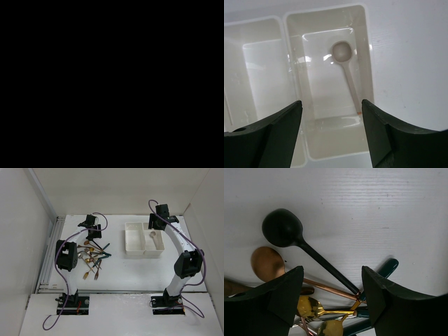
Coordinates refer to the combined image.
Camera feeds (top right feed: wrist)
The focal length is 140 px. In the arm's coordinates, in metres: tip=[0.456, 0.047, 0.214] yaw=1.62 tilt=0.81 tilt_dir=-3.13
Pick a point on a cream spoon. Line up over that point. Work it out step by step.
Cream spoon: at (346, 70)
Going straight down, the gripper lands at: (332, 88)
Offset right in the image: about 0.035 m
Offset up in the image: about 0.042 m
Image right, in the arm's axes = (cos(yaw), sin(yaw)) = (cos(1.62), sin(1.62)) = (-0.049, 0.999)
Image up, in the arm's axes = (-sin(yaw), cos(yaw)) = (-0.999, -0.049)
Move = offset right * image right + offset up * image up = 0.035 * (-0.049, 0.999) + 0.042 * (-0.999, -0.049) = (-0.044, 0.033) m
Target = tip + move = (0.456, 0.047) + (-0.044, 0.033) = (0.412, 0.080) m
Length of the move = sqrt((-0.044)^2 + 0.033^2) = 0.055 m
Lined up before moving (within 0.02 m)? 0.055 >= 0.02, so no
